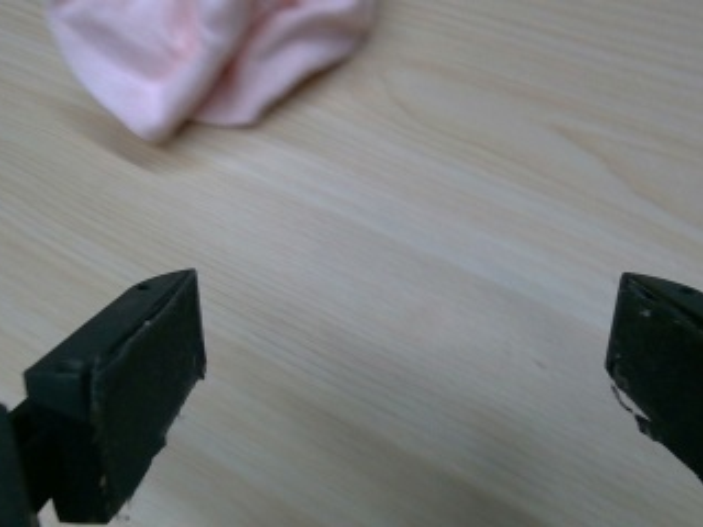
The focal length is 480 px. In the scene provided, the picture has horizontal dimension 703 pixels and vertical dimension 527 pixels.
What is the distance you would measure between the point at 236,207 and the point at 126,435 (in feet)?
0.353

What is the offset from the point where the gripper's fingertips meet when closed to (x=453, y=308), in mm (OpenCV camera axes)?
(19, 7, 31)

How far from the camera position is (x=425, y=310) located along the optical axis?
0.470ft

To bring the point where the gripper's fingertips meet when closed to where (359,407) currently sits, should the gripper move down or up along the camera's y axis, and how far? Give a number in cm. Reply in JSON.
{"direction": "down", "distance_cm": 3.3}

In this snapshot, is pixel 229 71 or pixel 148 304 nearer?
pixel 148 304

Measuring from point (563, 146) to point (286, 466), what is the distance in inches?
5.53

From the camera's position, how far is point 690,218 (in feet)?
0.503

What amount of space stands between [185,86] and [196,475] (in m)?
0.127

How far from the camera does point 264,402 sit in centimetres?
13.2

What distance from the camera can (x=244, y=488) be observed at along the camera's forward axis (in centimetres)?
12.2

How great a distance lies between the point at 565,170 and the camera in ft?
0.539

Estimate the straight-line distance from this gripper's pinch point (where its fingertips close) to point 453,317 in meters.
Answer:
0.037

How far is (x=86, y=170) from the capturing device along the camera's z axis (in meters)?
0.175

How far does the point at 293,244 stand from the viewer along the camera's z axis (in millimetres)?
156

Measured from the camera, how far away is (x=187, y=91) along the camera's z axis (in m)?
0.169

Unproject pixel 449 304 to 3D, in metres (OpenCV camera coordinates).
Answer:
(0.030, 0.012, 0.144)

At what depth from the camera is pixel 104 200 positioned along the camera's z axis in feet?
0.551

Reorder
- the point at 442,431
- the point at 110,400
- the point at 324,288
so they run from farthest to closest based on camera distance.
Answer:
the point at 324,288 > the point at 442,431 > the point at 110,400

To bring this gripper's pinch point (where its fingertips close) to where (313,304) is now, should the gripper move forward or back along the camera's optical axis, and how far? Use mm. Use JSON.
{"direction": "forward", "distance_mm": 34}

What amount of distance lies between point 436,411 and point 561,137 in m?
0.110

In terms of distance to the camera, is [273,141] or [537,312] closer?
[537,312]

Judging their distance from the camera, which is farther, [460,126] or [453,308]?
[460,126]

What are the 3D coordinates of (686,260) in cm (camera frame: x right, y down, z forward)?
(10.5, -0.1, 14.7)

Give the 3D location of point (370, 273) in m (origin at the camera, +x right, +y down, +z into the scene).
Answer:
(0.006, 0.003, 0.150)

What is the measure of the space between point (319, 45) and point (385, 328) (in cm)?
11.6

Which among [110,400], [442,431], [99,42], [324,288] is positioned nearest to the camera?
[110,400]
